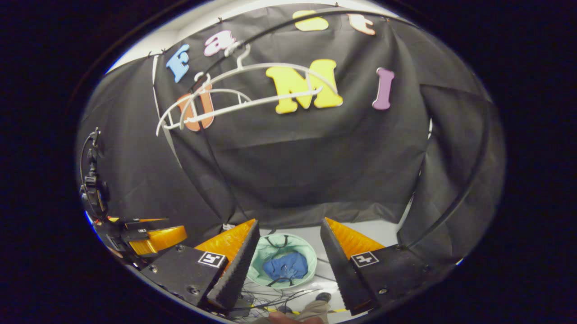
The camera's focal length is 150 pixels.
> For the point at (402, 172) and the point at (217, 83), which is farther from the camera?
the point at (402, 172)
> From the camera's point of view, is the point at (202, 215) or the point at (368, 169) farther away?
The point at (202, 215), it's more distant.
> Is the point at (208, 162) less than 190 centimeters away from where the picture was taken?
yes
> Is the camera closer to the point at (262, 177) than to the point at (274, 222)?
yes
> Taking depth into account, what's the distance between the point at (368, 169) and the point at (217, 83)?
106.7 centimeters
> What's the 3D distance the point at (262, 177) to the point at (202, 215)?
Best guess: 66.4 centimeters.
